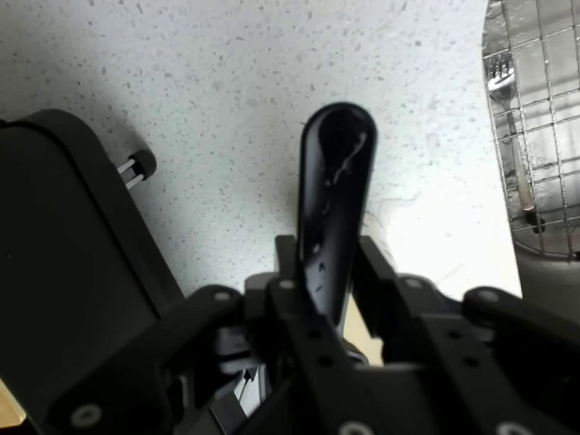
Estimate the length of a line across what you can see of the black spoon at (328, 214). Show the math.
True size ≈ 1.9 cm
Endpoints: (298, 210), (361, 220)
Apparent size = √((361 − 298)² + (220 − 210)²) = 64 px
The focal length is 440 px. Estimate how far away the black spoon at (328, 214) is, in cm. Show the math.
Depth = focal length × true size ÷ apparent size = 440 × 1.9 ÷ 64 = 13.1 cm
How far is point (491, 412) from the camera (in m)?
0.073
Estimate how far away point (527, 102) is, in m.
0.459
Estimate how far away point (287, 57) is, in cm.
27.3
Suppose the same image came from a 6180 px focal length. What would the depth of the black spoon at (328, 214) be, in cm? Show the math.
Depth = focal length × true size ÷ apparent size = 6180 × 1.9 ÷ 64 = 183.5 cm
